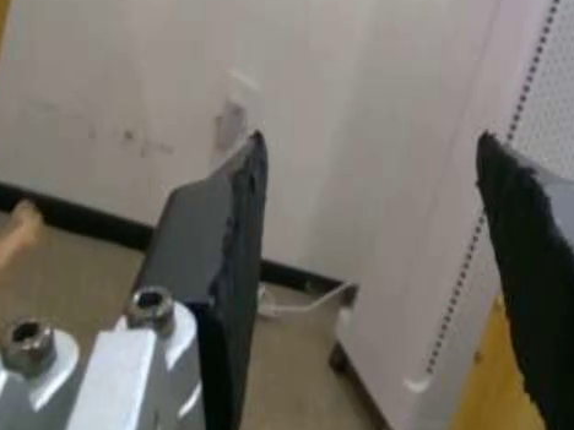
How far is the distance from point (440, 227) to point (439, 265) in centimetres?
5.6

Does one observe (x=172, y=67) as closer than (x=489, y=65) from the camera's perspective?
No

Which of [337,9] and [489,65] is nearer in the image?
[489,65]

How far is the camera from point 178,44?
1356 millimetres

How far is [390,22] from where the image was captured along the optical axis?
1533 millimetres

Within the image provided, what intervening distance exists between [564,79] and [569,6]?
9.4cm

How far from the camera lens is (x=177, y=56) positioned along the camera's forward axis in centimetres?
136.4

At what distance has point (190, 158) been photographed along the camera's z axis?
1443mm

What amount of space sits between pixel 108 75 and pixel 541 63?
89.1 centimetres

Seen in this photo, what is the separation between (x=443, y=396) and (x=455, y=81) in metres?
0.458

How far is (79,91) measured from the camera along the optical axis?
1313 mm

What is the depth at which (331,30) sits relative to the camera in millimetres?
1476

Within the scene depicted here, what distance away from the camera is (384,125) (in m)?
1.617

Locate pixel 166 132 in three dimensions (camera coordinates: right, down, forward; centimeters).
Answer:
(-28.3, -14.6, 140.6)

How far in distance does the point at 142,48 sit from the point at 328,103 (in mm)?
472

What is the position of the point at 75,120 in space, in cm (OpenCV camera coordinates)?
(-46.4, -15.7, 132.7)

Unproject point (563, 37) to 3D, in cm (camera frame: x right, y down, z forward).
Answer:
(46.6, -22.7, 97.5)

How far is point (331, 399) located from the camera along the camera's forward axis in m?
1.243

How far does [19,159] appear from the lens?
131.2 cm

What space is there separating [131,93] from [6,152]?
27.4 cm
